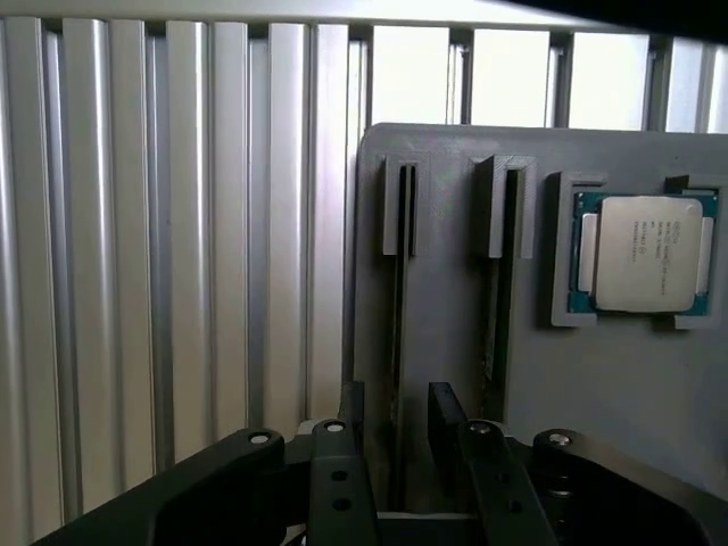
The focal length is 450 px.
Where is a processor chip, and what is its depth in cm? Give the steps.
Position in the image: (648, 241)
Edges: (643, 312), (651, 196)
Apparent size = sqrt((651 - 643)**2 + (312 - 196)**2) = 116 px
True size ~ 4.2 cm
Distance = focal length * true size / apparent size = 450 * 4.2 / 116 = 16.3 cm
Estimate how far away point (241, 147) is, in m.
0.18
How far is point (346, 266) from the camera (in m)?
0.19
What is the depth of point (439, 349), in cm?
18.0
